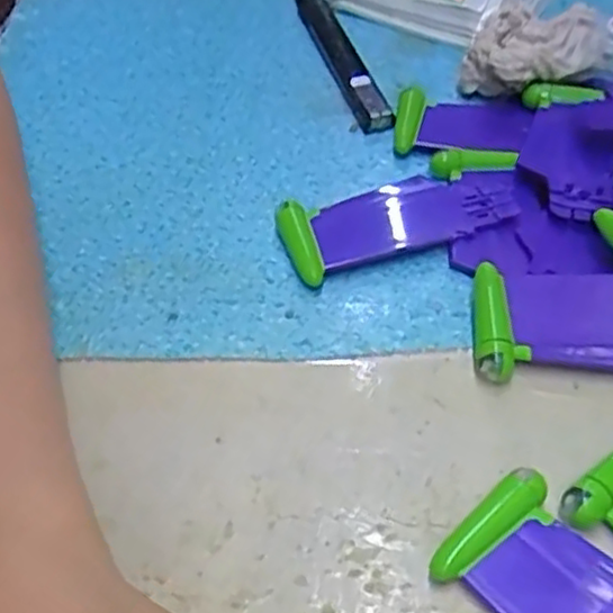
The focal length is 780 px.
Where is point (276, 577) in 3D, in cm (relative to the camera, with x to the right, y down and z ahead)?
(-0.9, 7.9, 22.8)

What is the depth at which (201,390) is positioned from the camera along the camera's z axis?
0.889 ft

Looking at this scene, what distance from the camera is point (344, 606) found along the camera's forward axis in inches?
8.74

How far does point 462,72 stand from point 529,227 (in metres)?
0.101

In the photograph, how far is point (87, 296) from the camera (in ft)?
0.980

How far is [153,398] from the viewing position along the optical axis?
269mm

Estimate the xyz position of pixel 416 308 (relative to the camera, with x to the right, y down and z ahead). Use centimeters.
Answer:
(4.1, 0.1, 29.2)

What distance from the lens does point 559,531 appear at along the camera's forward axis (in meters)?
0.229

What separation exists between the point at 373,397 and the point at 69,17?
0.987 ft

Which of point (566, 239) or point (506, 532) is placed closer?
point (506, 532)

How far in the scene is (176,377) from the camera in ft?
0.902

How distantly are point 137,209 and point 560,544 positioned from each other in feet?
0.685

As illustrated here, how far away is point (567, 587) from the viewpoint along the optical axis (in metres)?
0.220

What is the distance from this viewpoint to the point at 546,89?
13.81 inches

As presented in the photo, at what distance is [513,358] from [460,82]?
6.29 inches

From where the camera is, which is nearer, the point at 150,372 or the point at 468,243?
the point at 150,372

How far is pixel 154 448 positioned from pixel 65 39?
0.868ft

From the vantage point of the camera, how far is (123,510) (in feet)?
0.799

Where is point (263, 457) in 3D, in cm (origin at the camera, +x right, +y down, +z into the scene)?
(-1.4, 4.9, 25.4)

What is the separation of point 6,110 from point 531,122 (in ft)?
0.743

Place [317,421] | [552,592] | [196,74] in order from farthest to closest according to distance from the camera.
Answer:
[196,74]
[317,421]
[552,592]

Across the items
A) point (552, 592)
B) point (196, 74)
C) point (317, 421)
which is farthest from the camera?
point (196, 74)

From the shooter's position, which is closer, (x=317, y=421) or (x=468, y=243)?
(x=317, y=421)
